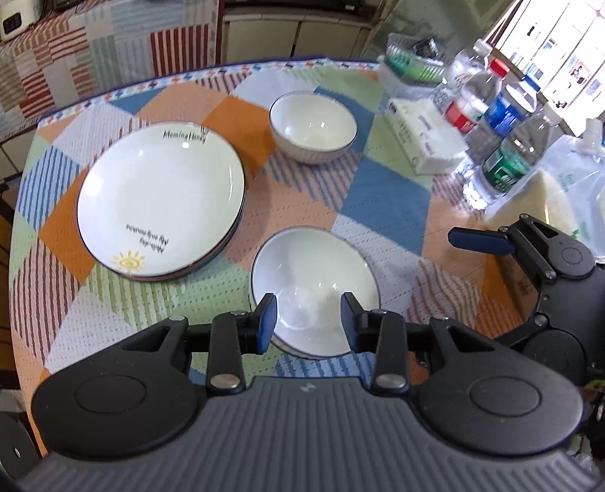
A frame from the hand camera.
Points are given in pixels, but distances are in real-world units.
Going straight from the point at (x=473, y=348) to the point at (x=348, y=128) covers 13.6 inches.
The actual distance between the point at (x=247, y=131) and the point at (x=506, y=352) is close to 16.2 inches.
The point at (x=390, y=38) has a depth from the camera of 17.4 inches.
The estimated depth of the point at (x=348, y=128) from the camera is 14.4 inches.
